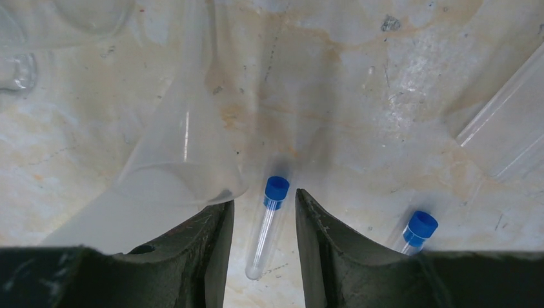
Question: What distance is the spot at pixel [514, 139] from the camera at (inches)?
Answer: 5.0 in.

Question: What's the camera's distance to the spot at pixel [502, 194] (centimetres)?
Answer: 14.0 cm.

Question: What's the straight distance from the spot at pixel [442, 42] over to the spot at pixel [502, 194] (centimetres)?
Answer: 8.5 cm.

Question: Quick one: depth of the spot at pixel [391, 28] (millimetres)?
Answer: 117 mm.

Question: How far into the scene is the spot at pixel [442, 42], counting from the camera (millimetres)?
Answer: 116 mm.

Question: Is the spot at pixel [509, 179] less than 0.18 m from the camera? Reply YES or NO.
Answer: YES.

